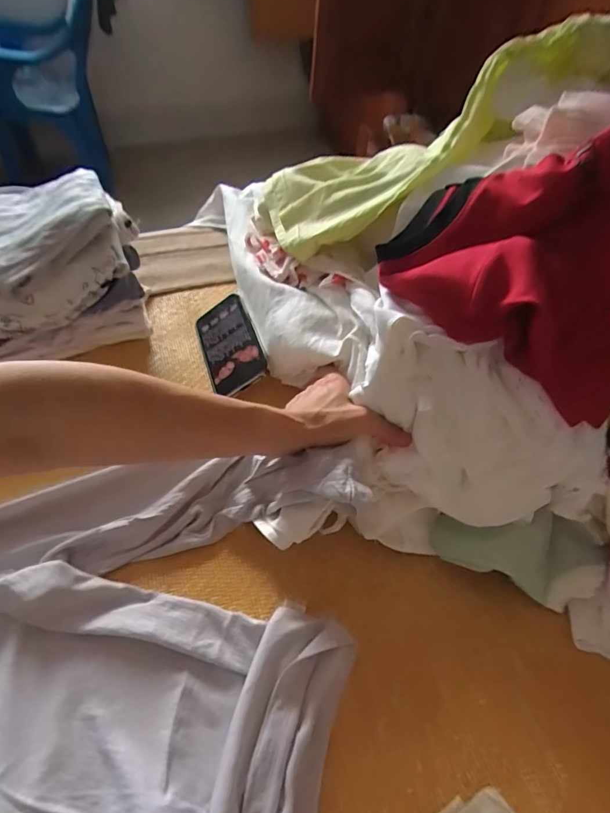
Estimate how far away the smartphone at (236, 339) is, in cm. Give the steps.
Edges: (214, 305), (246, 387)
True size across the view ≈ 10.8 cm
Apparent size = √((246 - 214)² + (387 - 305)²) = 88 px
Focal length ≈ 440 px
Depth = focal length · true size / apparent size = 440 · 10.8 / 88 = 54.0 cm
